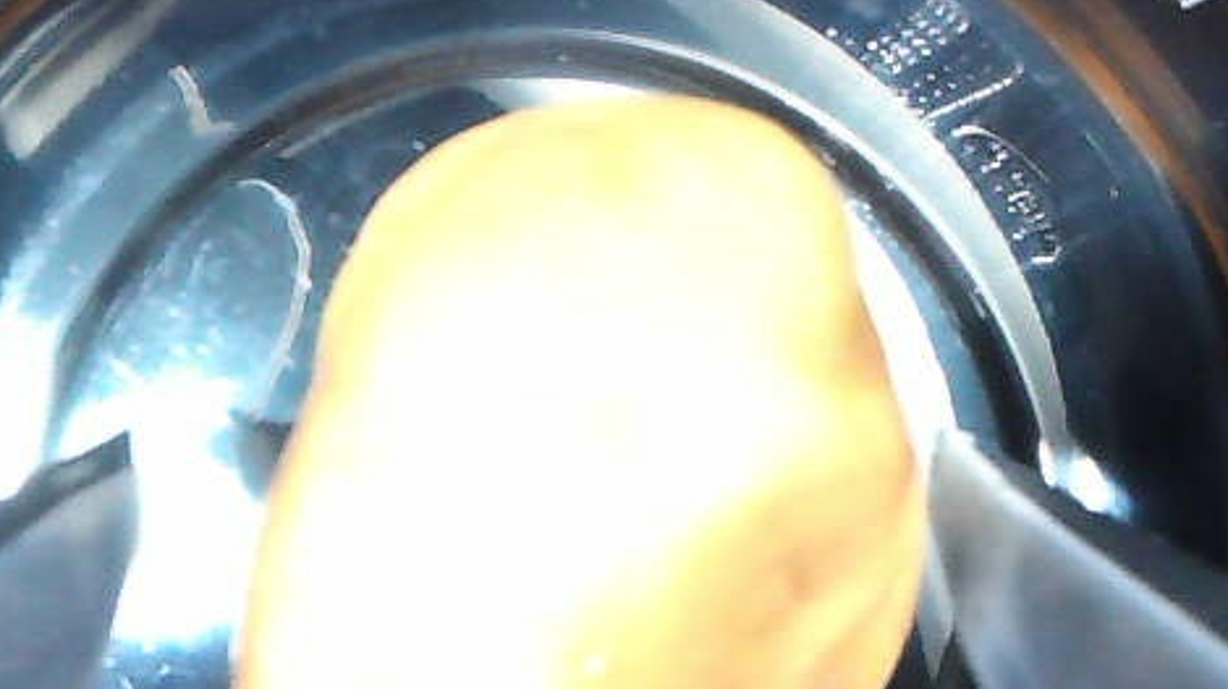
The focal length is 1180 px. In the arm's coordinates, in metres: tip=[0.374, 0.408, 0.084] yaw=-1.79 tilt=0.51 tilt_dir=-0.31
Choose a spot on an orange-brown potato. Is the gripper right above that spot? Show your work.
Orange-brown potato: at (587, 472)
Where the gripper would land: (540, 457)
Error right in the picture ≈ 0.002 m
Error up in the picture ≈ 0.001 m
Picture right, in the arm's axes = (cos(yaw), sin(yaw)) = (cos(-1.79), sin(-1.79)) = (-0.217, -0.976)
Picture up, in the arm's axes = (-sin(yaw), cos(yaw)) = (0.976, -0.217)
Move = error right × picture right + error up × picture up = 0.002 × (-0.217, -0.976) + 0.001 × (0.976, -0.217) = (0.001, -0.002) m
New position = tip + move = (0.374, 0.408) + (0.001, -0.002) = (0.375, 0.406) m
Length of the move = √(0.001² + (-0.002)²) = 0.002 m
Lined up (within 0.02 m)? 0.002 < 0.02, so yes
